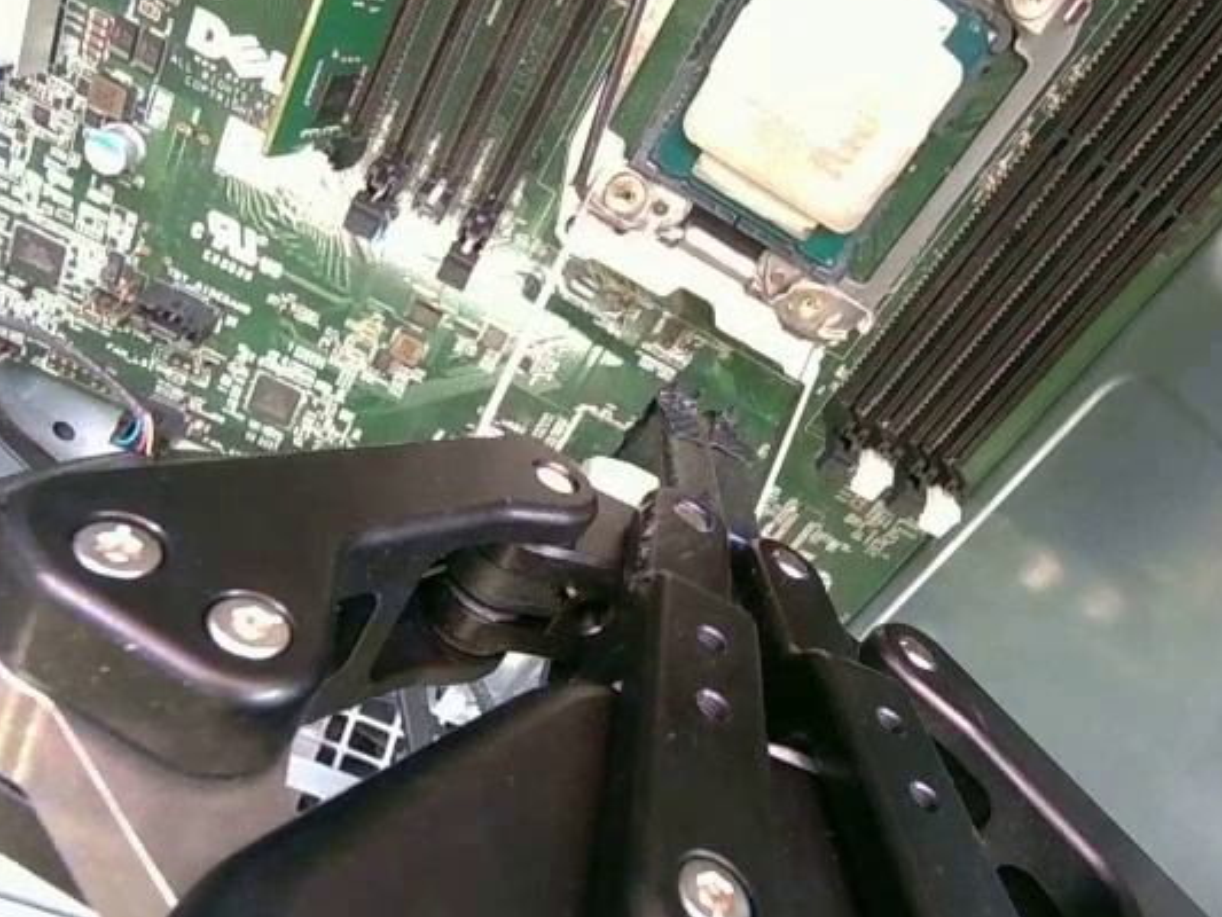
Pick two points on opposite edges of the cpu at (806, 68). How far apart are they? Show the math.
True size ≈ 4.3 cm
Opposite edges: (737, 22), (920, 144)
Size in pixels = √((920 - 737)² + (144 - 22)²) = 220 px
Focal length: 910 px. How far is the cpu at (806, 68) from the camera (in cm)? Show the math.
Depth = focal length · true size / size in pixels = 910 · 4.3 / 220 = 17.8 cm
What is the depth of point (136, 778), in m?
0.064
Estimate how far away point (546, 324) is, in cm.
20.8
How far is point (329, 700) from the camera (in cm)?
9.3
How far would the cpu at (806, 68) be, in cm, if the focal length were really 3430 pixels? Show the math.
Depth = focal length · true size / size in pixels = 3430 · 4.3 / 220 = 67.0 cm
